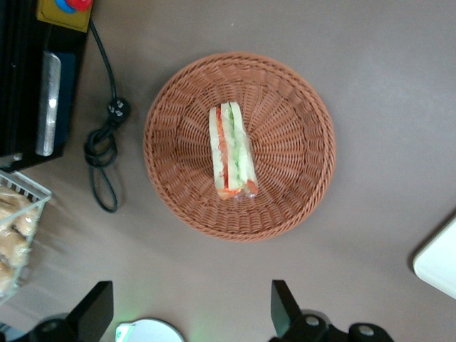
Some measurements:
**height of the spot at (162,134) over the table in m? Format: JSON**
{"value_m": 0.032}

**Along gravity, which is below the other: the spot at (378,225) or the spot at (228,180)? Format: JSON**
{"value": "spot at (378,225)"}

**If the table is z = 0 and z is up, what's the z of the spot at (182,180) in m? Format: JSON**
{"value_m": 0.017}

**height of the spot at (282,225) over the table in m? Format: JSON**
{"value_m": 0.058}

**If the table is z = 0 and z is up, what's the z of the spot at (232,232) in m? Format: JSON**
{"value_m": 0.050}

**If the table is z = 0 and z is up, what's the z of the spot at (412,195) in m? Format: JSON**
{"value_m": 0.000}

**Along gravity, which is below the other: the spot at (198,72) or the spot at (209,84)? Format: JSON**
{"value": "spot at (209,84)"}

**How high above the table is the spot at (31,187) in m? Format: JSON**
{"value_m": 0.016}

